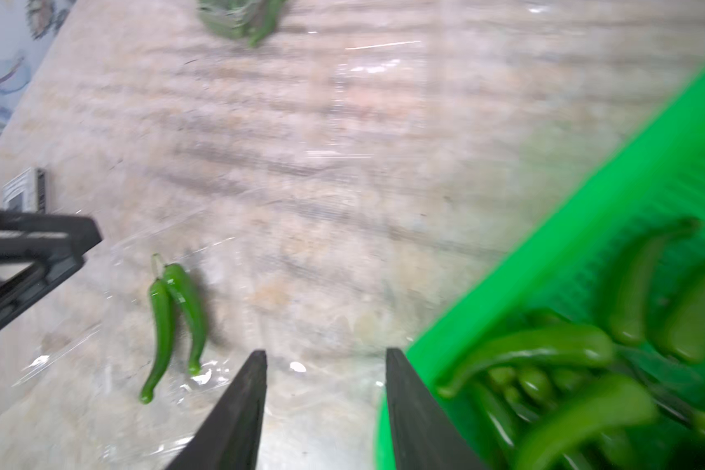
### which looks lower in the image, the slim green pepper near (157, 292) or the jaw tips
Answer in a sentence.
The jaw tips are lower in the image.

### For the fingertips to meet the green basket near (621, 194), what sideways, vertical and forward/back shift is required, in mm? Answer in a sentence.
The TCP reaches the green basket near (621, 194) after a tool-frame translation of 148 mm right, 33 mm up and 66 mm forward.

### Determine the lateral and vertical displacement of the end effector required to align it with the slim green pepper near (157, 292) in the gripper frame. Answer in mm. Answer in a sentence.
The sideways and vertical offset from the gripper's axis to the slim green pepper near (157, 292) is 171 mm left and 104 mm down.

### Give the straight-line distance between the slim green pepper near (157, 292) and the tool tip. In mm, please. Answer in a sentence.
The distance separating the slim green pepper near (157, 292) from the fingertips is 252 mm.

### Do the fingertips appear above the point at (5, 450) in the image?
Yes.

